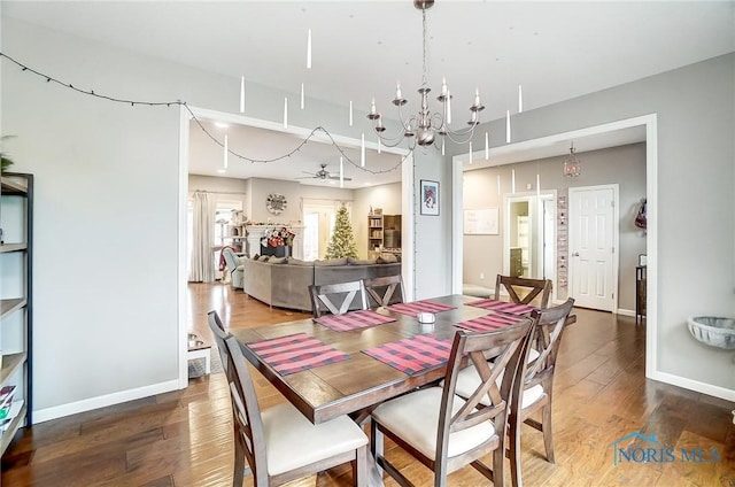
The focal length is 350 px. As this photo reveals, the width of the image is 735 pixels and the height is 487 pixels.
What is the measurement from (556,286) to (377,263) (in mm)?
3374

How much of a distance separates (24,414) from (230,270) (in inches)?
223

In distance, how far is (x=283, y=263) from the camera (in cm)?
559

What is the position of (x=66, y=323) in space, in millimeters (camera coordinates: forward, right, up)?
(2373, -2066, -547)

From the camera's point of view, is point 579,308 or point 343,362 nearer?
point 343,362

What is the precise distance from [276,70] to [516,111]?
2634 millimetres

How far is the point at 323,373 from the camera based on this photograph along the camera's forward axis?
52.3 inches

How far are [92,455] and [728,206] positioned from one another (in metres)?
4.63

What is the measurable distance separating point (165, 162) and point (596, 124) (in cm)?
390

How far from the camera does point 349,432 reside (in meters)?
1.37

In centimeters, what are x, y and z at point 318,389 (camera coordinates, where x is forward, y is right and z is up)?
(119, -17, -50)

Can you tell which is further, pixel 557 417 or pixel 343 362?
pixel 557 417

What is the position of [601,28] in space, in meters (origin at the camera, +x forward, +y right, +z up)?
(2.34, 1.58, 1.46)

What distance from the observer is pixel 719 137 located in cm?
270

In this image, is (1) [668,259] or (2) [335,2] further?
(1) [668,259]

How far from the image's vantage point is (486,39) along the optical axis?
8.11 feet

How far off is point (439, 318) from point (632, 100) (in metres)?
2.81

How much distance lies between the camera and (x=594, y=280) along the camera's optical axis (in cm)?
572

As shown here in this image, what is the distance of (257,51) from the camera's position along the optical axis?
8.63 ft

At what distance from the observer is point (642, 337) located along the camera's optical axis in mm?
4176

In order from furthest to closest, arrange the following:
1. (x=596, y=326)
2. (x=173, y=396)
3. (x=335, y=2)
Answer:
(x=596, y=326) > (x=173, y=396) > (x=335, y=2)

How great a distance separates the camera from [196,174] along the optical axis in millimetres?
8102

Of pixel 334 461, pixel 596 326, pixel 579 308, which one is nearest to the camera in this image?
pixel 334 461
